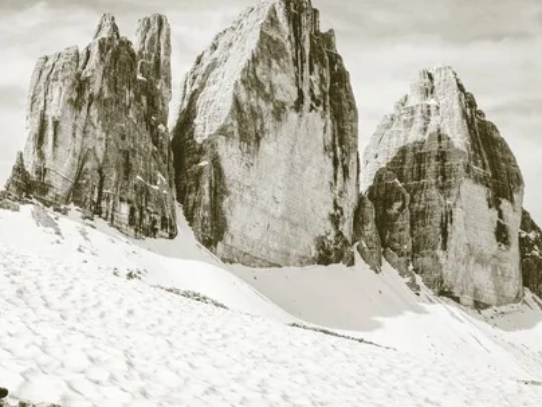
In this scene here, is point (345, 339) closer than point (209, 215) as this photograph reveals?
Yes

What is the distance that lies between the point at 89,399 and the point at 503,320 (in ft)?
176

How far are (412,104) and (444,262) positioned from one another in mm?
15233

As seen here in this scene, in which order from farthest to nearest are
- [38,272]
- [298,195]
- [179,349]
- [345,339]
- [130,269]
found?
[298,195]
[130,269]
[345,339]
[38,272]
[179,349]

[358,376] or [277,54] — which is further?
[277,54]

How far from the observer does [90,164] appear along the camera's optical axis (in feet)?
113

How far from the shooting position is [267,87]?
42.0 m

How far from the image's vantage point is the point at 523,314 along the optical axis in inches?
2239

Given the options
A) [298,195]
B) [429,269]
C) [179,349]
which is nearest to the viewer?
[179,349]

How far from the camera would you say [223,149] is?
3952 centimetres

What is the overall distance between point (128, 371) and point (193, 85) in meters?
38.9

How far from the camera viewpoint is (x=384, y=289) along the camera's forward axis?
4375 centimetres

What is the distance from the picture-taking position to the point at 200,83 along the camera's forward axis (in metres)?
44.1

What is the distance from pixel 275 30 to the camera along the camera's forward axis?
44.2 metres

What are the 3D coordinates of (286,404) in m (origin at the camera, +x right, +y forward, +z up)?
(0.16, 7.38, -2.12)

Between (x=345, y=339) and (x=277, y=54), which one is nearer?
(x=345, y=339)

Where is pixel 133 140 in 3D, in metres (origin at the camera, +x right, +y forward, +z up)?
(-7.40, 36.93, 3.40)

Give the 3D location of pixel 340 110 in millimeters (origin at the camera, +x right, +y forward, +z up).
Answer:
(4741, 48223, 6391)

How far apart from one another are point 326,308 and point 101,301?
2628 centimetres

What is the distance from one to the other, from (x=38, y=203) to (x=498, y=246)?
39799mm

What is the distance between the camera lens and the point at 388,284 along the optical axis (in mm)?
45572

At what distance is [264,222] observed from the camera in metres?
39.6

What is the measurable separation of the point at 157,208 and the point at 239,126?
757cm
